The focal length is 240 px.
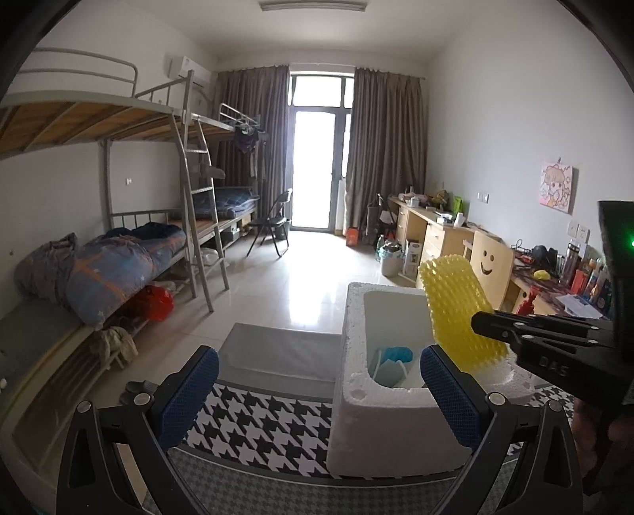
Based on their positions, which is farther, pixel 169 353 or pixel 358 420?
pixel 169 353

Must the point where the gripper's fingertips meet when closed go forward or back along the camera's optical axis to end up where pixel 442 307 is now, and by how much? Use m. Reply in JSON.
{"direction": "forward", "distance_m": 0.062}

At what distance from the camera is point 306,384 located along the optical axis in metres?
0.34

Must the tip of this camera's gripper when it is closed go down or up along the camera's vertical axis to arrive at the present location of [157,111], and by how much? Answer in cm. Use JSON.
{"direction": "up", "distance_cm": 104.9}

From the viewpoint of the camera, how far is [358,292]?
27.4 cm

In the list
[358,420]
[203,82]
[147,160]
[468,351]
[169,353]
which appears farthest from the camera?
[203,82]

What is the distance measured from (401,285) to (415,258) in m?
0.33

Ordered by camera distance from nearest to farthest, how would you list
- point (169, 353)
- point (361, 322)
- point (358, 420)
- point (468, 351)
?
1. point (358, 420)
2. point (468, 351)
3. point (361, 322)
4. point (169, 353)

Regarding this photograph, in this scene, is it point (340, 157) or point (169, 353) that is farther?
point (340, 157)

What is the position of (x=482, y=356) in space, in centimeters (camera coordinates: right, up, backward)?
(13.5, -6.6, -16.1)

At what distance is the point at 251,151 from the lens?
8.353 ft

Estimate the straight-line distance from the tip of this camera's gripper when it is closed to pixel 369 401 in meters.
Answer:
0.06

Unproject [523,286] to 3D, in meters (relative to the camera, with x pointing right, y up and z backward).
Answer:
(0.850, -0.043, -0.751)

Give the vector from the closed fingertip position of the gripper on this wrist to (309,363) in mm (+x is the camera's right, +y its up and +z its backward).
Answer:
(-15, -108, -248)

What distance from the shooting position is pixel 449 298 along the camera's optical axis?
0.19 metres

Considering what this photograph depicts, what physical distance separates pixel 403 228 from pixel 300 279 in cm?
126.8

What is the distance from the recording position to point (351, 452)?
173 millimetres

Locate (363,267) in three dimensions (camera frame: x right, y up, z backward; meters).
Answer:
(0.493, 0.093, -2.710)

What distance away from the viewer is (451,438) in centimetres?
15.4

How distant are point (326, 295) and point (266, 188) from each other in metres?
2.09

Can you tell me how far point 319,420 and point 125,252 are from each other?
1.18 m

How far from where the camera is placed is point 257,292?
6.768 ft

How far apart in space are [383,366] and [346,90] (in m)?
3.99

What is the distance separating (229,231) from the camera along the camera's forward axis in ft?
9.24

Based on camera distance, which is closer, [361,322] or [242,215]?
[361,322]

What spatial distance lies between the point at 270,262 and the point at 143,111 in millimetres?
2003

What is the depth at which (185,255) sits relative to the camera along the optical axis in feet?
5.44
